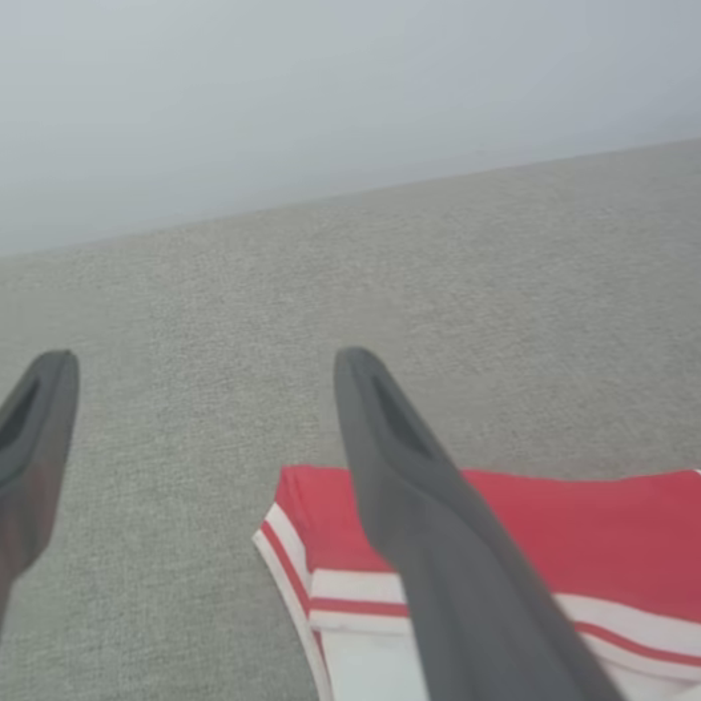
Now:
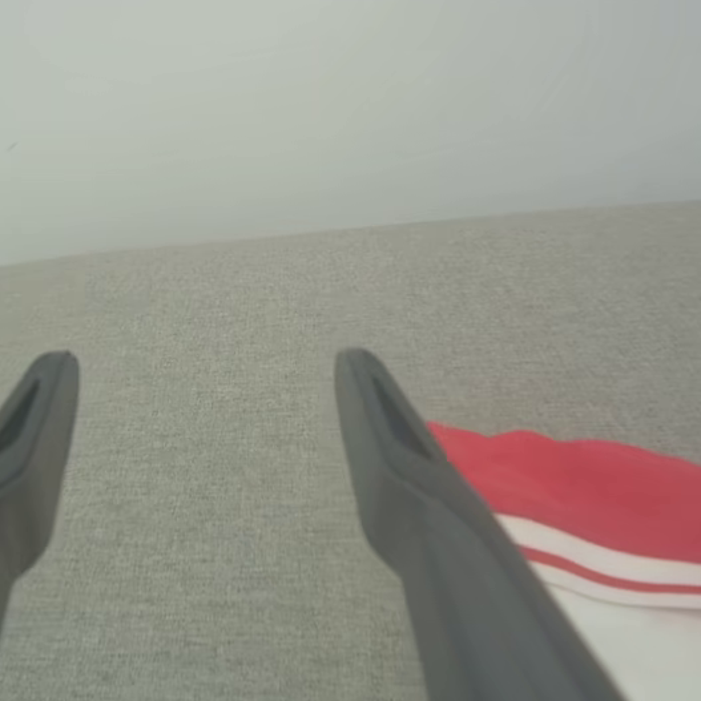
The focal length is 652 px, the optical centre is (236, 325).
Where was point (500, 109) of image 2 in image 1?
[348, 79]
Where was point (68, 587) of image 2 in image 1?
out of view
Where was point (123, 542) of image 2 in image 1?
[4, 636]
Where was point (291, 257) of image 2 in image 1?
[153, 265]
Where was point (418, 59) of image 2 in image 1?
[262, 32]
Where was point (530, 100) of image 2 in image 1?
[375, 68]
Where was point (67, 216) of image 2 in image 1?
out of view
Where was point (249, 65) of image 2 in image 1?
[86, 48]
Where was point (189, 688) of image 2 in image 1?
out of view
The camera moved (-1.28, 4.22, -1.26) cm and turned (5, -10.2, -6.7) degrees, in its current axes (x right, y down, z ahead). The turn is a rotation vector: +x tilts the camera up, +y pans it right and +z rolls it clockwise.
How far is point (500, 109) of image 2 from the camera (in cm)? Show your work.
Match in image 1: (348, 79)
Lens distortion: small
Corrected for the turn = (348, 79) rotated by (-5, 10.2, 6.7) degrees = (493, 153)
Parallax in y = 153 - 109 = 44 px
Pixels from centre = 153 - 325 = -172 px
Depth = (focal length × move down - pixels from centre × move ahead) / parallax = (652 × 4.22 - (-172) × (-1.26)) / 44 = (2751.44 - 216.72) / 44 = 2534.72 / 44 = 57.6 cm
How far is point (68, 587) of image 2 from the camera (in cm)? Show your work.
Match in image 1: out of view, so can't triangulate
Depth by eye ≈ 23.2 cm
